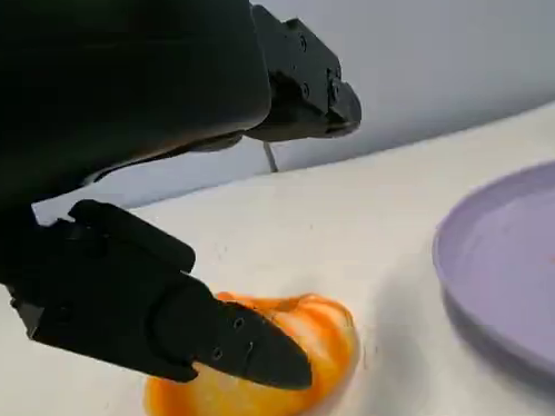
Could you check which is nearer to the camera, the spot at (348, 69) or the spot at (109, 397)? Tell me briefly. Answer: Pretty sure it's the spot at (109, 397).
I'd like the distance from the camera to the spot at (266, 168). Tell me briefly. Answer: Approximately 0.523 m.
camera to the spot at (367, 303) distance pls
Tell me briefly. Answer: Looks like 0.260 m.
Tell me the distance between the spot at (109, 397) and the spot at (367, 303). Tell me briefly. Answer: About 0.164 m apart.
